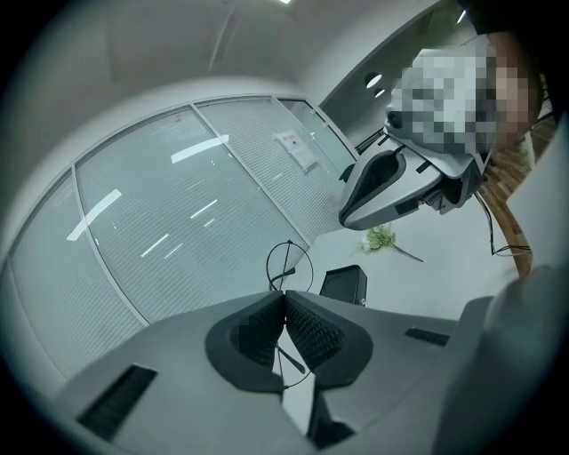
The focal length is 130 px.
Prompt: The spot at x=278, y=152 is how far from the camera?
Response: Approximately 121.5 cm.

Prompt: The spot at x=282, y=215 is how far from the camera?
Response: Approximately 104.0 cm.

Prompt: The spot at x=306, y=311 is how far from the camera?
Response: Approximately 8.0 cm.

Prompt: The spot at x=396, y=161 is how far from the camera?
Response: Approximately 10.9 cm.

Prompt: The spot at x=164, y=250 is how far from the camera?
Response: Approximately 60.4 cm.

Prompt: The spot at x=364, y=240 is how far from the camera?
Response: Approximately 55.7 cm.

